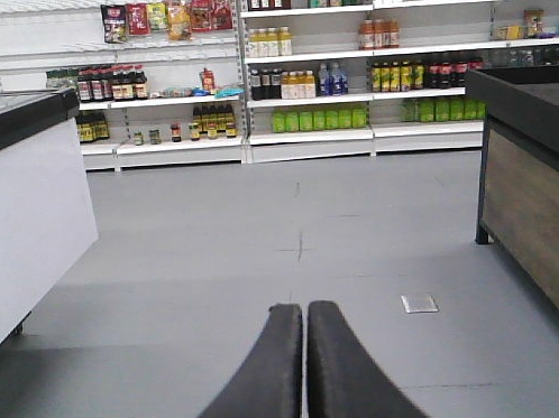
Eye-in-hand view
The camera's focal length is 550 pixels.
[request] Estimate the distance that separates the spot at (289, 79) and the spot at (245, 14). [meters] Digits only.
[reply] 0.5
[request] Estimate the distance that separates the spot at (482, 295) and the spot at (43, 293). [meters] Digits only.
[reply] 1.5
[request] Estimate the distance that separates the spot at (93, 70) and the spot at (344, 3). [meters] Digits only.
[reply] 1.8
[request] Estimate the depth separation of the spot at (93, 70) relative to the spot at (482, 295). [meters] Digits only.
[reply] 2.0
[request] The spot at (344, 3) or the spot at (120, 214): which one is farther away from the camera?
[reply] spot at (344, 3)
